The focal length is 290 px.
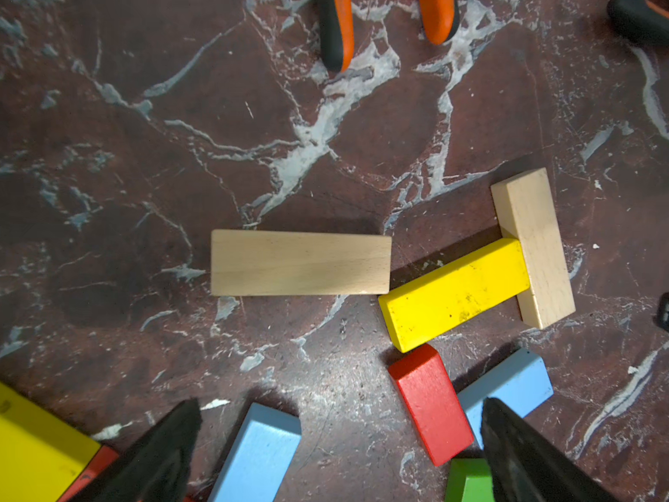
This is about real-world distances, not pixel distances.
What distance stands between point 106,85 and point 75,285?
0.287ft

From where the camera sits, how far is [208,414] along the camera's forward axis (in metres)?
0.15

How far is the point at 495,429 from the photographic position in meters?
0.09

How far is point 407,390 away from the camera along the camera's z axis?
16.3cm

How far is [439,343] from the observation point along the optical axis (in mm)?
182

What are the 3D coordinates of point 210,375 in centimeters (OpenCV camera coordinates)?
(-6.5, 6.1, 15.4)

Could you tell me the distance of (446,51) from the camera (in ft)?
0.55

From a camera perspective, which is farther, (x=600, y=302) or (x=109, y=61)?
(x=600, y=302)

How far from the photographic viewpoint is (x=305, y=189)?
15.6 centimetres

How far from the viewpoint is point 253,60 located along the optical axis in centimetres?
14.5

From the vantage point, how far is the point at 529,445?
2.84 inches

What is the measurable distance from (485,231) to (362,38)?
129 millimetres

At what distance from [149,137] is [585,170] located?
267 millimetres

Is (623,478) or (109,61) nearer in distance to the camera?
(109,61)

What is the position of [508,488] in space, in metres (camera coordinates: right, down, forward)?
(0.049, 0.063, 0.082)

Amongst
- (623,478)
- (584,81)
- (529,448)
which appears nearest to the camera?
(529,448)

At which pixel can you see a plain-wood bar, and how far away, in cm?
(301, 262), 14.5 cm

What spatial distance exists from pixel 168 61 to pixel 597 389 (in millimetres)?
339
